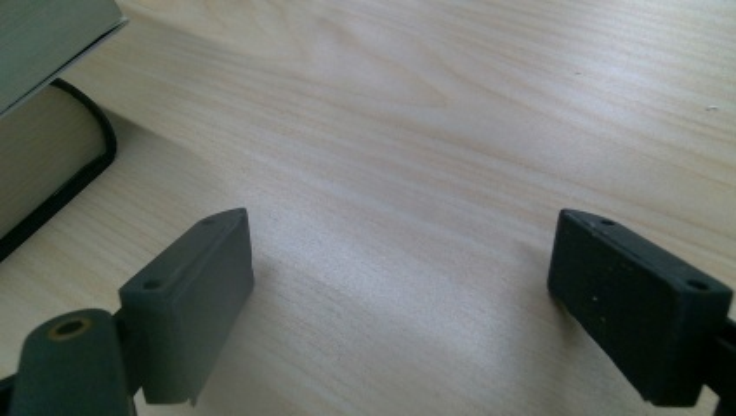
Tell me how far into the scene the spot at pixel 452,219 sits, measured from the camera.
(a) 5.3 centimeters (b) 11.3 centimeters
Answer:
(b)
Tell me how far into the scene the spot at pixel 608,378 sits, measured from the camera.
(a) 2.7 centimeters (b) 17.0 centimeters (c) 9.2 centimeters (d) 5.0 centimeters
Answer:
(c)
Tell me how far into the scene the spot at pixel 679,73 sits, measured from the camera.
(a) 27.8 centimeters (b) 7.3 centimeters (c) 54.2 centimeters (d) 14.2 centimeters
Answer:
(d)
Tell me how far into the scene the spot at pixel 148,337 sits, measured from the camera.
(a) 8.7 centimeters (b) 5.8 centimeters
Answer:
(b)
